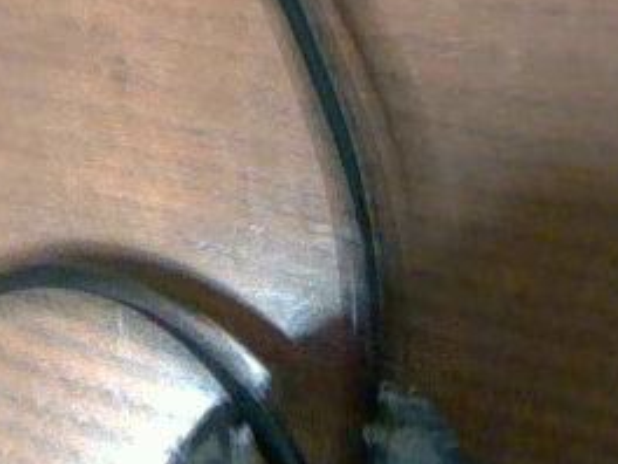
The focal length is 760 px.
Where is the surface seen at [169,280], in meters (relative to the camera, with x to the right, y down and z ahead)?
(-0.020, 0.007, 0.108)

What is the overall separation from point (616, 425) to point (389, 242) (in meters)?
0.035

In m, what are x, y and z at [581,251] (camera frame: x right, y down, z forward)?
(0.033, 0.002, 0.092)

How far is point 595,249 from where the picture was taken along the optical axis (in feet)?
0.299

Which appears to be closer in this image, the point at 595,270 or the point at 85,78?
the point at 595,270

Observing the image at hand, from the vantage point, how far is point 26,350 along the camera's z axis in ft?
0.378

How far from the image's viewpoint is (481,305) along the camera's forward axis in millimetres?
95

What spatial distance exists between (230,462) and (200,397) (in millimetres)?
23

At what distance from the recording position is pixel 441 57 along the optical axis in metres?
0.097

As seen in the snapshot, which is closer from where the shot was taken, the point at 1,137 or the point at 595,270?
the point at 595,270

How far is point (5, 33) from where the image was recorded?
116 millimetres

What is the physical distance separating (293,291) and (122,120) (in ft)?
0.117

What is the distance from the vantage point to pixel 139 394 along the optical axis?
109 millimetres

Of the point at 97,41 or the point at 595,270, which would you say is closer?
the point at 595,270

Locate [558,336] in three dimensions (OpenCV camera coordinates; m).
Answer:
(0.030, 0.013, 0.093)

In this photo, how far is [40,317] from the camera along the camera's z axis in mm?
114

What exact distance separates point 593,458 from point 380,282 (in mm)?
33

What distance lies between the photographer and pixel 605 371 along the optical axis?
0.091m

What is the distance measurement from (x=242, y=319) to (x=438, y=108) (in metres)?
0.039

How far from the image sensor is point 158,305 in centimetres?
10.8

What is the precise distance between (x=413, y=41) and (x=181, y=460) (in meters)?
0.058
